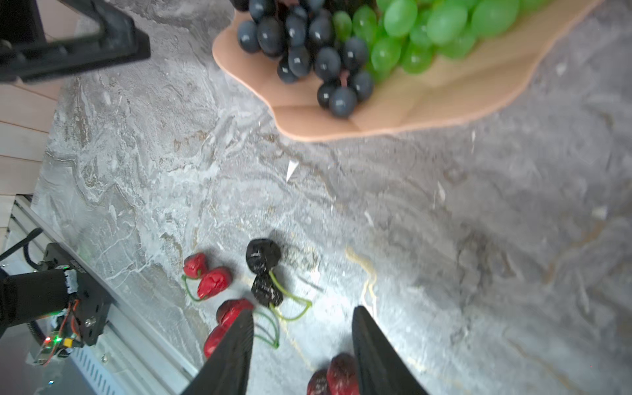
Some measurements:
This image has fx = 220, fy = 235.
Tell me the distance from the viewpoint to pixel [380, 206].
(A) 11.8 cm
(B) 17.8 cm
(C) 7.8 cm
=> B
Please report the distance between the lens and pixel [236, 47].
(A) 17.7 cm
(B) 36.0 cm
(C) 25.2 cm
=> A
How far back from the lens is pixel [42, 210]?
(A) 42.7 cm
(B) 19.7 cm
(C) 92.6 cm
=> A
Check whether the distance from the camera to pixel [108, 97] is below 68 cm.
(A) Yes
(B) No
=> A
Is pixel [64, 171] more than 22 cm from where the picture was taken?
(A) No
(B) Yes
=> B
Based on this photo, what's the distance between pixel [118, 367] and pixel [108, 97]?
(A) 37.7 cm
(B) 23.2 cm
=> A
